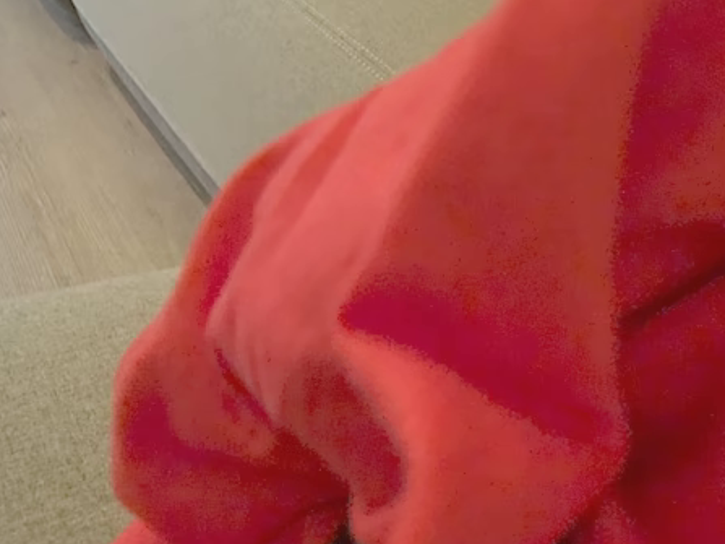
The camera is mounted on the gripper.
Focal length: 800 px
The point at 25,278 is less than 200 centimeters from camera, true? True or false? true
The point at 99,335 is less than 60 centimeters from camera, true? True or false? true
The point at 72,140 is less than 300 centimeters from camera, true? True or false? true
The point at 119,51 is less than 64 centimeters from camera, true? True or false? false
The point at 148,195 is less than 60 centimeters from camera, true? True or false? false
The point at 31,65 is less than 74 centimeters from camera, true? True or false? false
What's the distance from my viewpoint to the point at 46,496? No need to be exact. 22 centimeters
